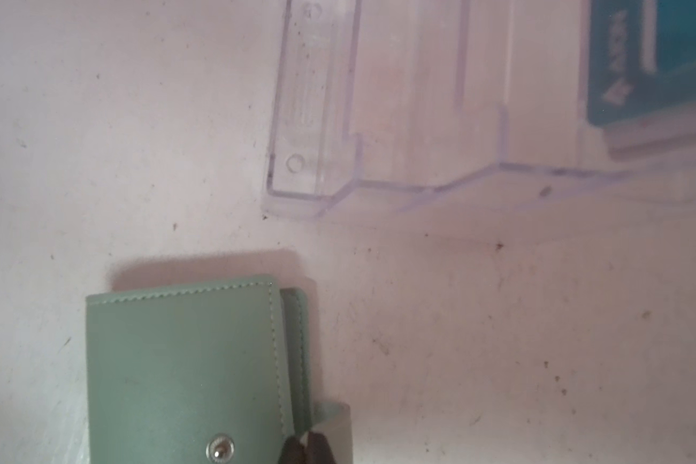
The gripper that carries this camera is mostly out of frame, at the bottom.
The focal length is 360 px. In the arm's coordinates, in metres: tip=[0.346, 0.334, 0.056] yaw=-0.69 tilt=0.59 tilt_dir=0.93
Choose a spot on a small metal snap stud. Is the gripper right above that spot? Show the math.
Small metal snap stud: at (220, 452)
Where the gripper would land: (299, 411)
Gap right in the image ~ -0.026 m
Gap up in the image ~ -0.007 m
Image right, in the arm's axes = (cos(yaw), sin(yaw)) = (cos(-0.69), sin(-0.69)) = (0.771, -0.637)
Image up, in the arm's axes = (-sin(yaw), cos(yaw)) = (0.637, 0.771)
Move = gap right * image right + gap up * image up = -0.026 * (0.771, -0.637) + (-0.007) * (0.637, 0.771) = (-0.025, 0.011) m
New position = tip + move = (0.346, 0.334) + (-0.025, 0.011) = (0.321, 0.345) m
Distance to move = sqrt((-0.025)**2 + 0.011**2) = 0.027 m
Lined up (within 0.02 m)? 0.027 >= 0.02, so no
